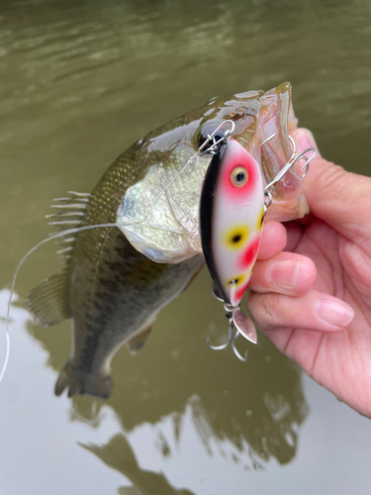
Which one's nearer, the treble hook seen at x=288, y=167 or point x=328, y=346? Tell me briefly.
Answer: The nearer one is the treble hook seen at x=288, y=167.
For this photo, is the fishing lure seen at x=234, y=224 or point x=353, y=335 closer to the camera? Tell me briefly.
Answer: The fishing lure seen at x=234, y=224 is nearer the lens.
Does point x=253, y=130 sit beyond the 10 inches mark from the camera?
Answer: no
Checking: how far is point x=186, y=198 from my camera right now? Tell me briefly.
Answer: 9.0 inches.
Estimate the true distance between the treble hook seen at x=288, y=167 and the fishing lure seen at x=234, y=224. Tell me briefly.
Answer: Looks like 1.6 inches.
